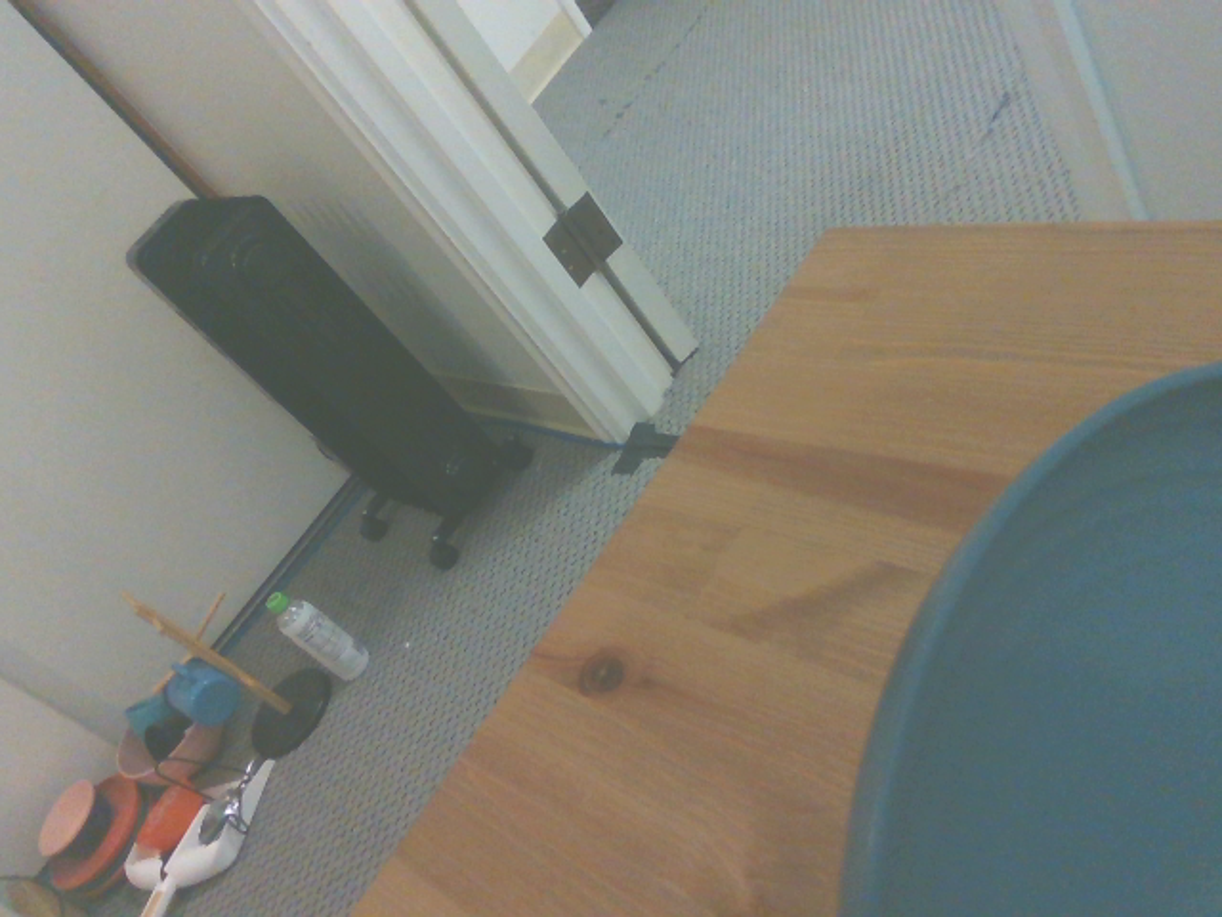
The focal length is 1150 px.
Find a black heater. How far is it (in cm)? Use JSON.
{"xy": [226, 258], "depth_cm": 163.3}
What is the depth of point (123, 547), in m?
2.064
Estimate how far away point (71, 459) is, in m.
1.982
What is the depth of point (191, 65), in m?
1.728
